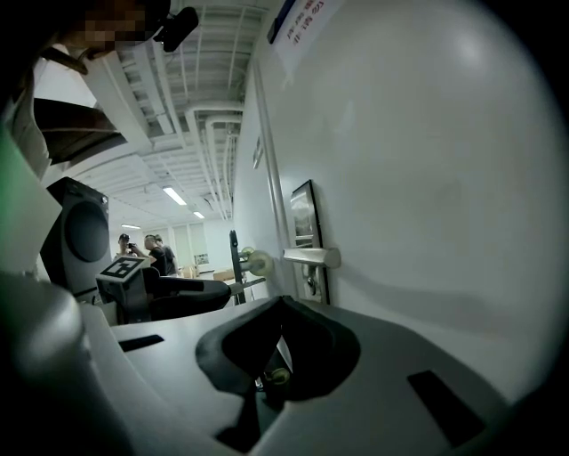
Question: Estimate, in the real 3D scene, the distance from the handle @ (311, 257) to point (364, 158). A rough figure will do.
Answer: 13 centimeters.

Question: point (268, 243) further from lens than the handle @ (311, 257)
Yes or no?
Answer: Yes.

Question: Which is nearer in depth, point (364, 158) or point (216, 232)?
Answer: Point (364, 158).

Question: closer one? point (395, 142) / point (199, 271)
Answer: Point (395, 142).

Question: How much further from the camera does point (176, 169) appear to be than point (352, 216)? A rough figure will do.
Answer: 178 centimeters.

Question: Can you estimate how far point (176, 169) is from point (352, 216)? A rough figure will do.
Answer: 291 centimeters.

Question: Compute the norm of the vector from point (395, 142) to point (216, 232). A rough figure will do.
Answer: 562 centimeters.

